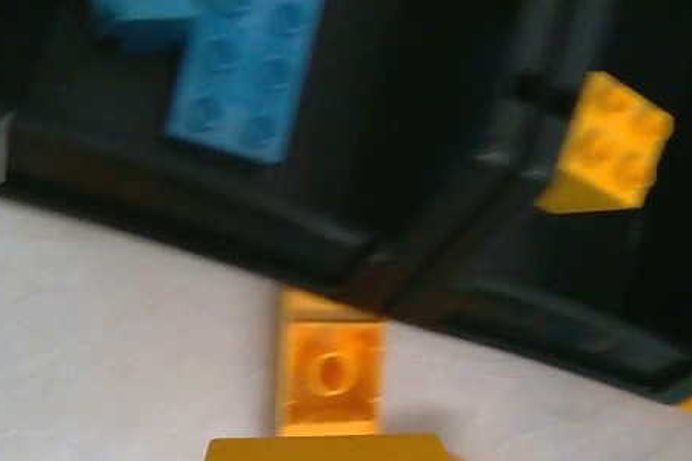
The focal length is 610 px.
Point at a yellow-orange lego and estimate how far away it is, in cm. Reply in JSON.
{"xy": [620, 131], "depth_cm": 18.5}
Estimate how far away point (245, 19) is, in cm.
16.5
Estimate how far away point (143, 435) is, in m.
0.19
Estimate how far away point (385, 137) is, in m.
0.19
